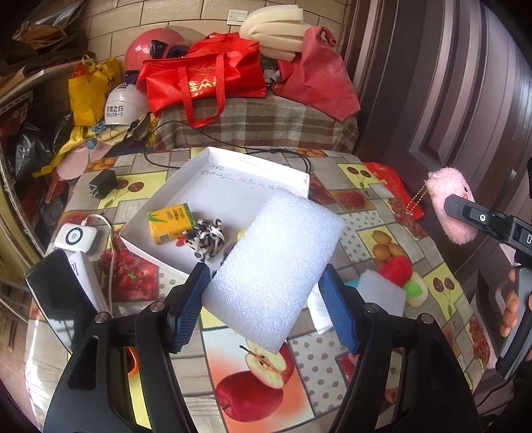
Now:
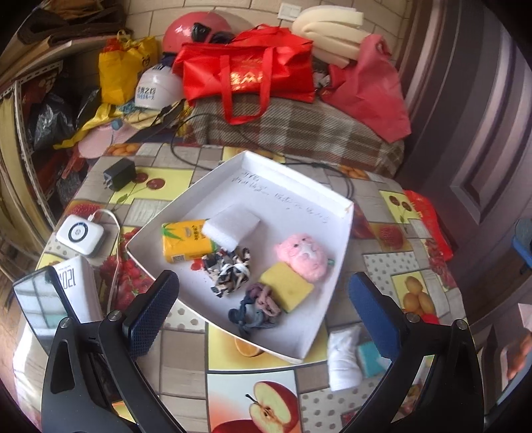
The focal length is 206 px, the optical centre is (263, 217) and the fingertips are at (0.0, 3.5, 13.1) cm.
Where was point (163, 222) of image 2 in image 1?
[147, 212]
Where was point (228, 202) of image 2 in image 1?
[200, 190]
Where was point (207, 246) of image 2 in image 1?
[187, 223]
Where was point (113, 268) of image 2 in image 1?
[109, 259]
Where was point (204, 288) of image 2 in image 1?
[190, 258]
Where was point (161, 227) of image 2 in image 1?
[147, 215]
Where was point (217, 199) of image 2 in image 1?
[191, 189]
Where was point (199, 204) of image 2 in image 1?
[175, 195]
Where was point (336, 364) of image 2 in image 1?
[317, 305]
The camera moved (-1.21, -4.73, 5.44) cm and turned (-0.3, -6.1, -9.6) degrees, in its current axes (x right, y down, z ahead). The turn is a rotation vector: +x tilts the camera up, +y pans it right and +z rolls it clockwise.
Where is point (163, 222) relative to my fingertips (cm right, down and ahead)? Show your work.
Same point in image 1: (147, 212)
Lens distortion: too large to triangulate
Depth ≈ 27.4 cm
Right of the camera ≈ -14.6 cm
Down from the camera ≈ 0.8 cm
Offset = (right, down, depth) − fingertips = (-14.6, 0.8, 27.4) − (0.0, 3.5, 13.1) = (-14.6, -2.7, 14.3) cm
Between the fingers? no
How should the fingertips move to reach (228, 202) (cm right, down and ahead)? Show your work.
Same point in image 1: (200, 190)
Lens distortion: too large to triangulate
Depth ≈ 35.7 cm
Right of the camera ≈ -6.2 cm
Down from the camera ≈ -2.7 cm
Offset = (right, down, depth) − fingertips = (-6.2, -2.7, 35.7) − (0.0, 3.5, 13.1) = (-6.2, -6.2, 22.6) cm
Between the fingers? no
